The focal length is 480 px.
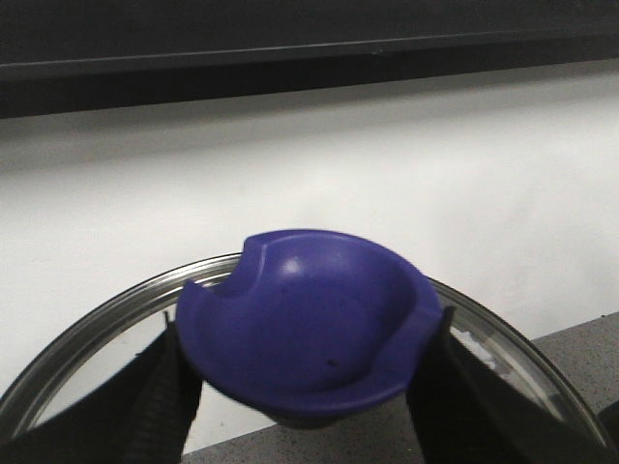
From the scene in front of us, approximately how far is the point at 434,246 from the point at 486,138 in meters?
0.10

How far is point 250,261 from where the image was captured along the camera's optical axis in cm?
13.1

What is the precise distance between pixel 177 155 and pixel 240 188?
4.8 centimetres

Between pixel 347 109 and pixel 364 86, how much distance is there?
0.062 feet

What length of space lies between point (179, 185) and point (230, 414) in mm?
211

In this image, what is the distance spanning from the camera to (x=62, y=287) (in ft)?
0.99

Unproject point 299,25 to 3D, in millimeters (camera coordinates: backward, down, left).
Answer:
(-243, -95, 5)

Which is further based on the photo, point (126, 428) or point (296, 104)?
point (296, 104)

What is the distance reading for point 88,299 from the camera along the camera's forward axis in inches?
12.30

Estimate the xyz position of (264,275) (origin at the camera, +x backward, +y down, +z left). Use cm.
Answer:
(-12.9, 1.7, 1.2)

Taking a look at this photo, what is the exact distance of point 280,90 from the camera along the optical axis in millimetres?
250

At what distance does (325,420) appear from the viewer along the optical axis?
0.09 m

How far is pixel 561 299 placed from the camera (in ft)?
1.66

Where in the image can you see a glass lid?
(88,333)

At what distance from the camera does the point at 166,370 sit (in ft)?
0.33

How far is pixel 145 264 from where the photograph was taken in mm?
318

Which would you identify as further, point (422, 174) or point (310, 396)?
point (422, 174)

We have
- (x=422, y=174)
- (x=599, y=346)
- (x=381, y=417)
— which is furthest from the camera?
(x=599, y=346)
